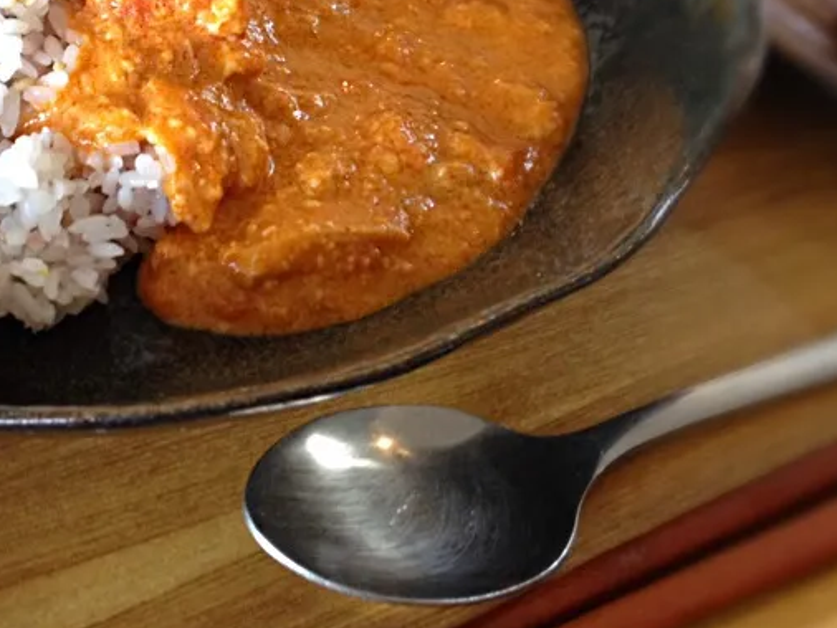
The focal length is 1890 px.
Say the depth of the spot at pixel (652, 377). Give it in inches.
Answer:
13.9in
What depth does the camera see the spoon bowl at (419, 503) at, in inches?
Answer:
12.7in
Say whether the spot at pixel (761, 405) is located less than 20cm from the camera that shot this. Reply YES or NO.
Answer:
NO
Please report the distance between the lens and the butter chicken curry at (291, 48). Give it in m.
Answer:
0.378m
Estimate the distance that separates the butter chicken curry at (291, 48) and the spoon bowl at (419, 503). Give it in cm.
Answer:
9.8cm
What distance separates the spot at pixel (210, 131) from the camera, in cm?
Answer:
34.9cm
